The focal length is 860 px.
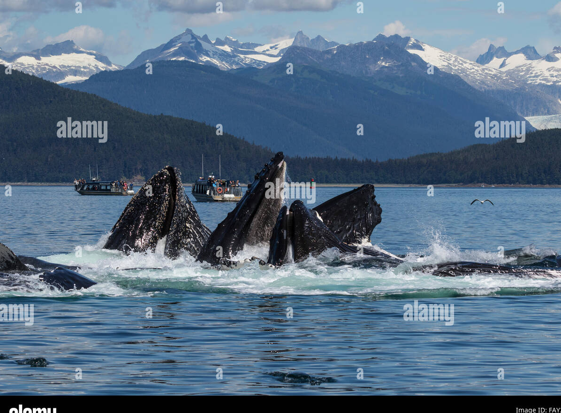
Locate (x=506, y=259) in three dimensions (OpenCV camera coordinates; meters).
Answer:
(6.63, 1.56, 25.02)

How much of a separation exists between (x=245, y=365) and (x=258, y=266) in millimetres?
7350

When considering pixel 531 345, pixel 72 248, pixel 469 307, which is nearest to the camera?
pixel 531 345

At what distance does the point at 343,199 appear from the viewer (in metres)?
21.0

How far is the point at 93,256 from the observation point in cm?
2458

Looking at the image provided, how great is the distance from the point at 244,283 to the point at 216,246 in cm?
184

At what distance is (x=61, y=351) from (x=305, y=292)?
7575 millimetres

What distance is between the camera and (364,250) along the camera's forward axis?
70.3 feet

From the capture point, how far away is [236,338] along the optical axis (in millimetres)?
15391

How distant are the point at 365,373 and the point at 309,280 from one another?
8.21 m

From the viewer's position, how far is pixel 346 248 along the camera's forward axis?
20.4 meters

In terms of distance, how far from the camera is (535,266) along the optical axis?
75.1 feet

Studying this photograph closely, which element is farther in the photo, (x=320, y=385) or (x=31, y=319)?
(x=31, y=319)

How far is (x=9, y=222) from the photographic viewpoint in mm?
65799

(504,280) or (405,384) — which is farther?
(504,280)

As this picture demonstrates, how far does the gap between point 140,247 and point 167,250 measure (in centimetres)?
71

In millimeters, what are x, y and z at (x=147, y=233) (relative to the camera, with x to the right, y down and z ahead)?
(-3174, 653, 20393)

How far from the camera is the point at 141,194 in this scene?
20057 mm

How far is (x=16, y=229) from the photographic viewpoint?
55534 mm

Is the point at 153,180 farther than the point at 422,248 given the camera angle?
No

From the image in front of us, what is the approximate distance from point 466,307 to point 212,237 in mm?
5972

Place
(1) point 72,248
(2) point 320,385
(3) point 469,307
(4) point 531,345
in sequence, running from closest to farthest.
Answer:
(2) point 320,385 < (4) point 531,345 < (3) point 469,307 < (1) point 72,248

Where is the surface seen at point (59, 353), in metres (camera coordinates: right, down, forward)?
(-3.61, 2.40, 13.98)
